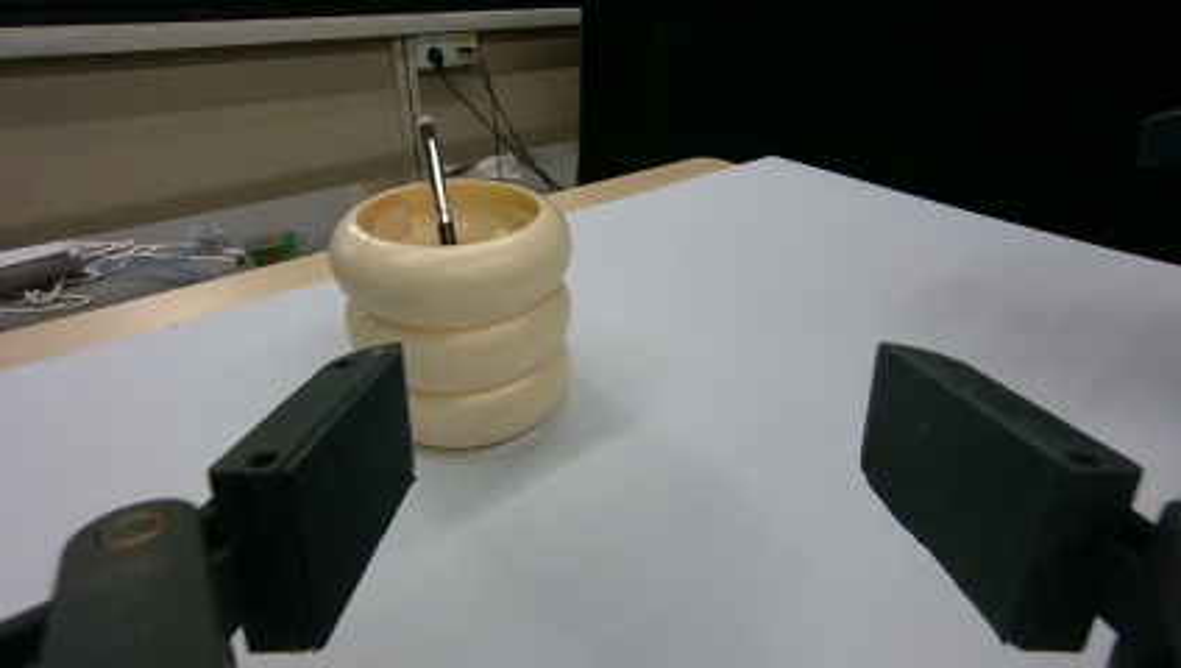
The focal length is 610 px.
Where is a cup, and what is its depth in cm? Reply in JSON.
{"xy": [466, 299], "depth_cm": 22.7}
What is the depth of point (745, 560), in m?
0.227
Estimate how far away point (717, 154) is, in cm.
138.1
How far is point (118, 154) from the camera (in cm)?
124.2
